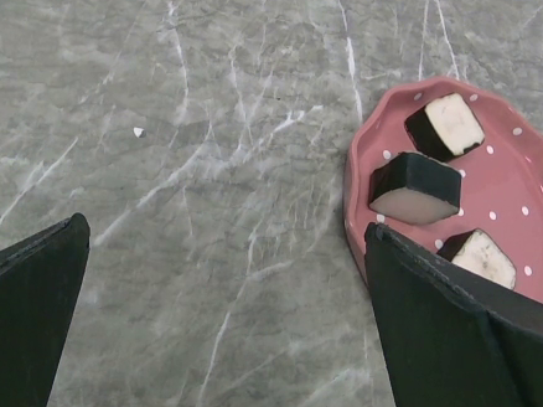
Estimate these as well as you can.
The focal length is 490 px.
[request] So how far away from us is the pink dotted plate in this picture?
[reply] 34.8 centimeters.
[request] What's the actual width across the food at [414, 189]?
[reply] 5.0 centimeters.
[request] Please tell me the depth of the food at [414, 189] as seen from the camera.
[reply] 26.6 centimeters.
